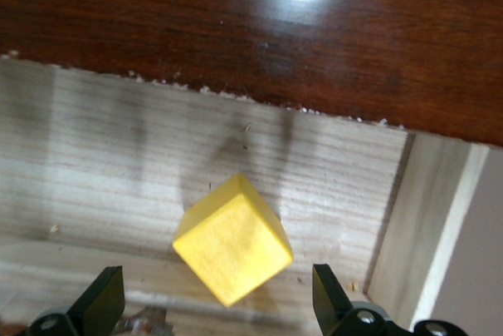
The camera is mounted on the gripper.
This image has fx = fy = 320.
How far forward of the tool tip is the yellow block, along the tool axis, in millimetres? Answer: 7mm
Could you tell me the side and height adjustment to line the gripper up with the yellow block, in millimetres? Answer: Right: 8mm / up: 15mm
